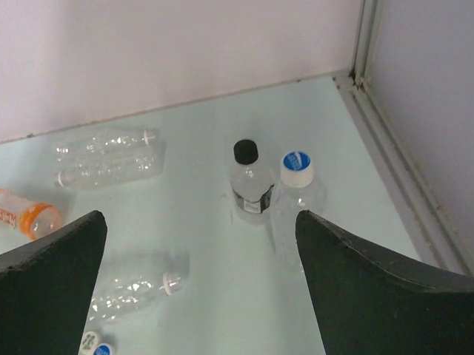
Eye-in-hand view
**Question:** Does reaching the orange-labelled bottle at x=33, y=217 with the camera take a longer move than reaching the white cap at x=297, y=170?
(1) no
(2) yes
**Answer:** 2

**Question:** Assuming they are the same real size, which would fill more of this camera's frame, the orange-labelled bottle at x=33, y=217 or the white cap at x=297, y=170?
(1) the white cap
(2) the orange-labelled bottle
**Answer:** 1

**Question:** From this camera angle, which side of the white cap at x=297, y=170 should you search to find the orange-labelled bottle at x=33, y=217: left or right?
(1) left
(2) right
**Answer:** 1

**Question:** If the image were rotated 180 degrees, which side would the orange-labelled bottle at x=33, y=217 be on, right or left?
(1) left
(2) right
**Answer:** 2

